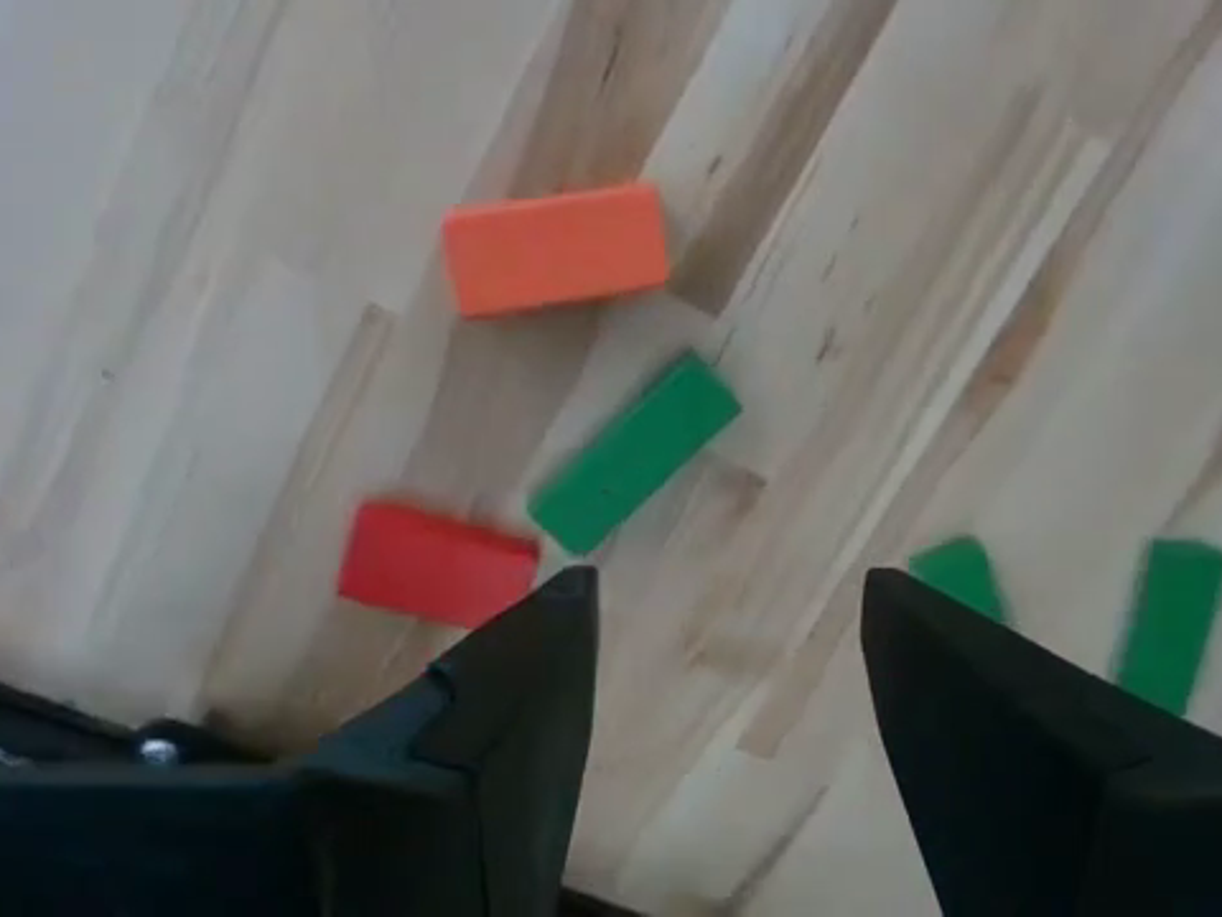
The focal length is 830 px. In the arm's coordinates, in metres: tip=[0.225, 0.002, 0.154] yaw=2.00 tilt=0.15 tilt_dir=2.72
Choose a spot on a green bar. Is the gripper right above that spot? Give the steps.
Green bar: at (635, 452)
Spot straight below the gripper: (647, 403)
Error right in the picture ≈ -0.004 m
Error up in the picture ≈ -0.016 m
Picture right, in the arm's axes = (cos(yaw), sin(yaw)) = (cos(2.00), sin(2.00)) = (-0.416, 0.909)
Picture up, in the arm's axes = (-sin(yaw), cos(yaw)) = (-0.909, -0.416)
Move = error right × picture right + error up × picture up = -0.004 × (-0.416, 0.909) + (-0.016) × (-0.909, -0.416) = (0.016, 0.003) m
Target = tip + move = (0.225, 0.002) + (0.016, 0.003) = (0.241, 0.005) m
Length of the move = √(0.016² + 0.003²) = 0.016 m
Lined up (within 0.02 m)? 0.016 < 0.02, so yes
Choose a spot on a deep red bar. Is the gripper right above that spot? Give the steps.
Deep red bar: at (439, 561)
Spot straight below the gripper: (647, 403)
Error right in the picture ≈ -0.069 m
Error up in the picture ≈ -0.052 m
Picture right, in the arm's axes = (cos(yaw), sin(yaw)) = (cos(2.00), sin(2.00)) = (-0.416, 0.909)
Picture up, in the arm's axes = (-sin(yaw), cos(yaw)) = (-0.909, -0.416)
Move = error right × picture right + error up × picture up = -0.069 × (-0.416, 0.909) + (-0.052) × (-0.909, -0.416) = (0.076, -0.041) m
Target = tip + move = (0.225, 0.002) + (0.076, -0.041) = (0.301, -0.039) m
Length of the move = √(0.076² + (-0.041)²) = 0.086 m
Lined up (within 0.02 m)? 0.086 ≥ 0.02, so no
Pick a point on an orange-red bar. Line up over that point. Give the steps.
Orange-red bar: at (556, 245)
Spot straight below the gripper: (647, 403)
Error right in the picture ≈ -0.026 m
Error up in the picture ≈ 0.048 m
Picture right, in the arm's axes = (cos(yaw), sin(yaw)) = (cos(2.00), sin(2.00)) = (-0.416, 0.909)
Picture up, in the arm's axes = (-sin(yaw), cos(yaw)) = (-0.909, -0.416)
Move = error right × picture right + error up × picture up = -0.026 × (-0.416, 0.909) + 0.048 × (-0.909, -0.416) = (-0.033, -0.044) m
Target = tip + move = (0.225, 0.002) + (-0.033, -0.044) = (0.192, -0.042) m
Length of the move = √((-0.033)² + (-0.044)²) = 0.055 m
Lined up before moving (within 0.02 m)? 0.055 ≥ 0.02, so no
